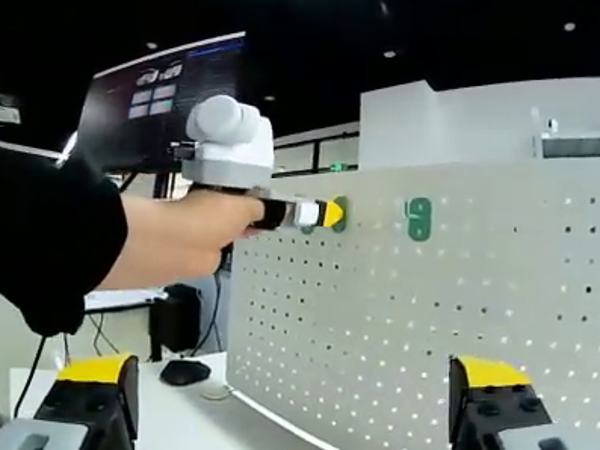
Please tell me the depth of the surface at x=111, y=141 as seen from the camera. 2.5 feet
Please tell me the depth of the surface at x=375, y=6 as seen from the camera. 6.5 feet
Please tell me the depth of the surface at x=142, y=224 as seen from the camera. 0.7 feet
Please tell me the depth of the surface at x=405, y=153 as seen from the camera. 9.5 feet
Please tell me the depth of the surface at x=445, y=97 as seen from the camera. 8.8 feet
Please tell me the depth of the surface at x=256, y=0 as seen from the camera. 6.8 feet
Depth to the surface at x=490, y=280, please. 0.8 feet
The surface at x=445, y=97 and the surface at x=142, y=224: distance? 10.3 feet
